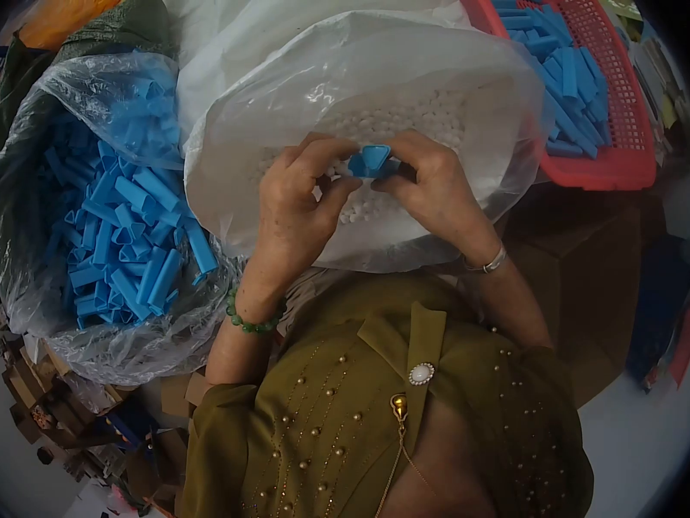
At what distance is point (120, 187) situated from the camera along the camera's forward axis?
26.9 cm

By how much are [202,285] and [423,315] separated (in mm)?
313

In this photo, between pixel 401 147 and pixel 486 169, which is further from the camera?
pixel 486 169

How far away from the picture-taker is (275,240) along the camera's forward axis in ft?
0.640

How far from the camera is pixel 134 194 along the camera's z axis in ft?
0.877

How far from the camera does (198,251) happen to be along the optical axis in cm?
33.3

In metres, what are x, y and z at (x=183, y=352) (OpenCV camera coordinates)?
(-0.260, 0.151, 0.354)

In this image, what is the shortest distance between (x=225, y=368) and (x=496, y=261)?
0.301 meters

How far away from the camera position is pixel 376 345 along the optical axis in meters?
0.213

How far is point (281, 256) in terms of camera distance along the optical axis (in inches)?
7.83

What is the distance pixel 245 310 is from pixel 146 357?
11.83 inches

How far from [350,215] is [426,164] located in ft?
0.438

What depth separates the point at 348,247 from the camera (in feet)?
1.033

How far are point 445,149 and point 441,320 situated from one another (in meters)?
0.149

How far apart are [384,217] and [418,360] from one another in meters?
0.175

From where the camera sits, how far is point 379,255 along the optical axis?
0.284 m

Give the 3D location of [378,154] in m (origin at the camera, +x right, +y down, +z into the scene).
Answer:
(0.030, -0.090, 0.214)

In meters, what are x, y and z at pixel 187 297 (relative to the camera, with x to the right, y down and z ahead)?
(-0.239, 0.058, 0.352)

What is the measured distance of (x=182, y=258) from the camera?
1.100 ft
